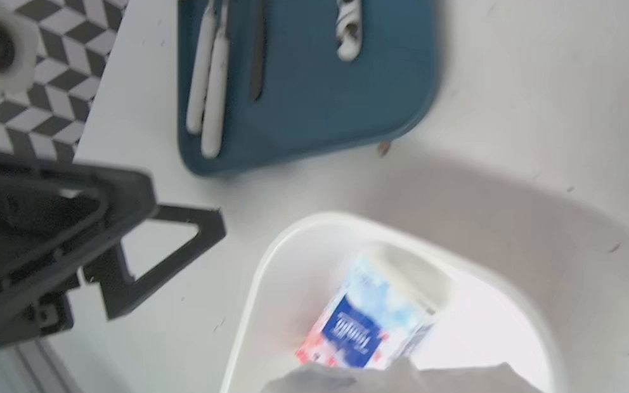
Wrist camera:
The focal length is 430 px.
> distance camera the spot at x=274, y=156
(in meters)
0.310m.
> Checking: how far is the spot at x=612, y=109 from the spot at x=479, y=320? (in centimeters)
11.7cm.
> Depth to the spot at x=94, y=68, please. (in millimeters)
504mm.
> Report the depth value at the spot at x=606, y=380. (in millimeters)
178mm.
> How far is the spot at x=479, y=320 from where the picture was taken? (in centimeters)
21.6cm.
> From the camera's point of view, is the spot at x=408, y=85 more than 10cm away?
Yep.
